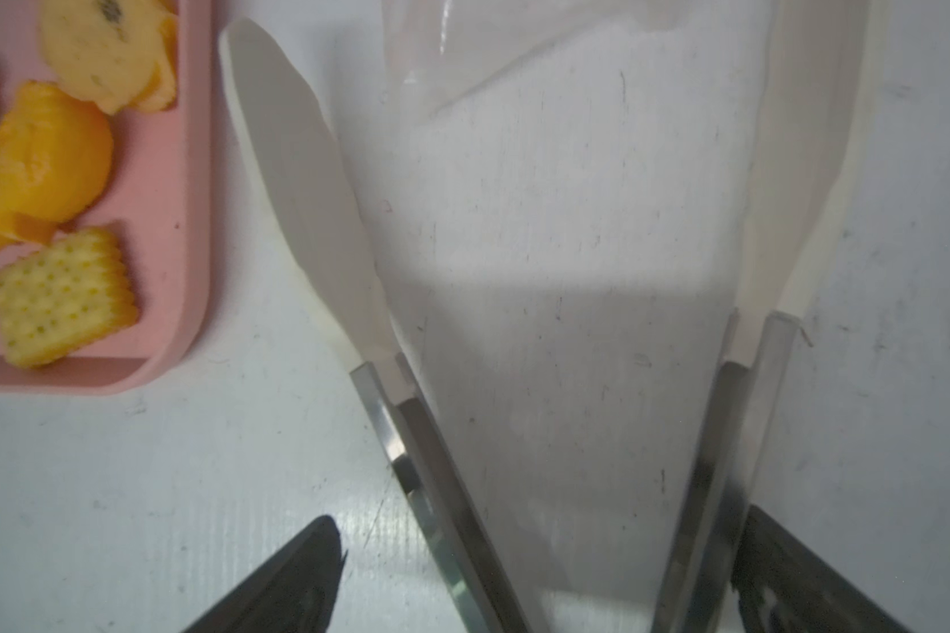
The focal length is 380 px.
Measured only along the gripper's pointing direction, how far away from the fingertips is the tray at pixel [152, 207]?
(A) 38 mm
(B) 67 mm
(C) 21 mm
(B)

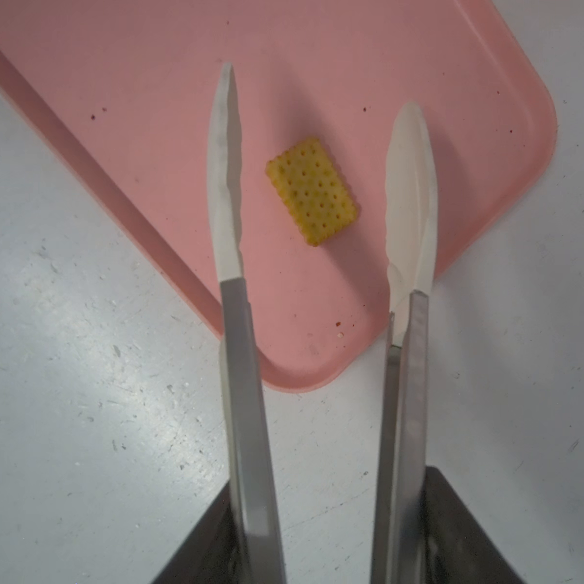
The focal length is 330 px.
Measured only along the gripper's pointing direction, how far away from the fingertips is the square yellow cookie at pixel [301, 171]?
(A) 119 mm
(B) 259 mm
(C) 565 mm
(A)

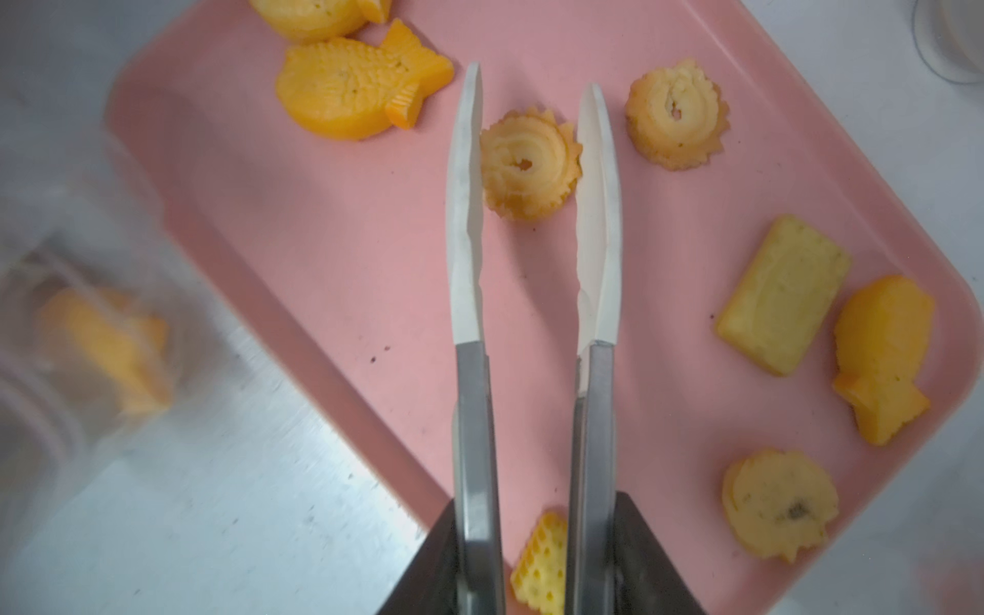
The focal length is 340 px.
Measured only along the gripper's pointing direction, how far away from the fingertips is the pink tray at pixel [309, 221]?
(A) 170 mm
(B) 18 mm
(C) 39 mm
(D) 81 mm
(D)

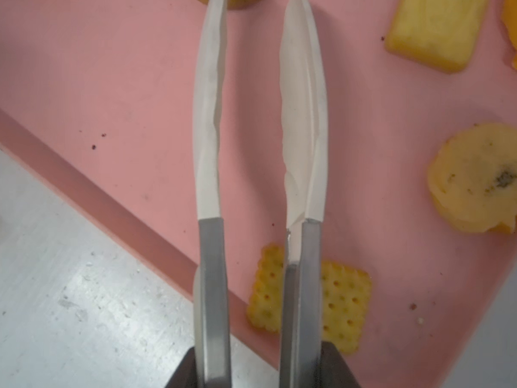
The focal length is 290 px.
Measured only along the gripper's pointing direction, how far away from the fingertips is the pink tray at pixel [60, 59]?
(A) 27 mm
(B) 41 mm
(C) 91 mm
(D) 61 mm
(C)

